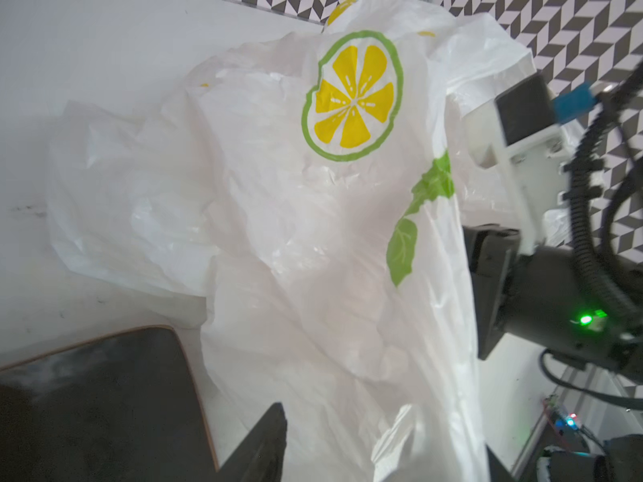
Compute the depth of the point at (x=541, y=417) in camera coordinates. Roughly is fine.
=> about 33 centimetres
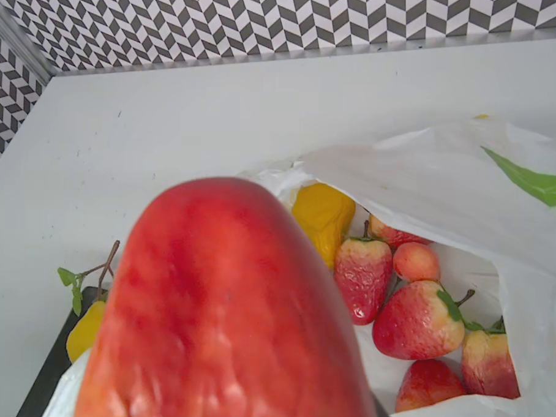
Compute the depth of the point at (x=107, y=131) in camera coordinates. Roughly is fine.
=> about 60 centimetres
